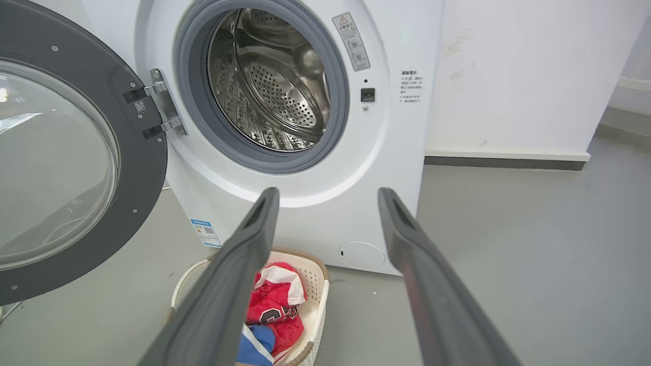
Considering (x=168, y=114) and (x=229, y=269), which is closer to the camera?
(x=229, y=269)

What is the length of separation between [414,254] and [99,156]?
54.6 centimetres

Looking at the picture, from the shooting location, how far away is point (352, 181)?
0.500 m

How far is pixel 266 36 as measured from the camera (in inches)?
29.44

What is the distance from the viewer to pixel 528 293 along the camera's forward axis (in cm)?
58.7

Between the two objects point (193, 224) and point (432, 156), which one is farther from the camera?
point (432, 156)

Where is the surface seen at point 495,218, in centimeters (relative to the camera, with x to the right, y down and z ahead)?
(55.8, 12.4, 79.4)

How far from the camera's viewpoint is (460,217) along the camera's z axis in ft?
2.680

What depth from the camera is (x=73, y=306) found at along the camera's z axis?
685mm

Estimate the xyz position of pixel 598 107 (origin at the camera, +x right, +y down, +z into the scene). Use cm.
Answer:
(95.5, -25.0, 80.8)

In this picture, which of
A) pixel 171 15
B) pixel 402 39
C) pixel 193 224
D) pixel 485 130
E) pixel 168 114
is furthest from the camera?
pixel 485 130

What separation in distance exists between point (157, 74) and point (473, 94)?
95.5cm

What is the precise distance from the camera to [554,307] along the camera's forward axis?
0.550 meters

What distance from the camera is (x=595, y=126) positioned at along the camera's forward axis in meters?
0.835

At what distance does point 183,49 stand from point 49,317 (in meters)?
0.848

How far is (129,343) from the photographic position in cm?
58.5

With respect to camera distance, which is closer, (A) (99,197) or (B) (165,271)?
(A) (99,197)

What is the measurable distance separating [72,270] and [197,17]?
502 millimetres

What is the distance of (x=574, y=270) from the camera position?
613mm

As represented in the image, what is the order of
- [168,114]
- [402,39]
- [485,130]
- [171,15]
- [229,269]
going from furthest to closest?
[485,130] > [168,114] > [171,15] > [402,39] > [229,269]

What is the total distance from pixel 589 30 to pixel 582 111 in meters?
0.264

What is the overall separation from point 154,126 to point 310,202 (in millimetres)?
353

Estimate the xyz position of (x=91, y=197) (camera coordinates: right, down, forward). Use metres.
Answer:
(-0.410, 0.032, 0.432)
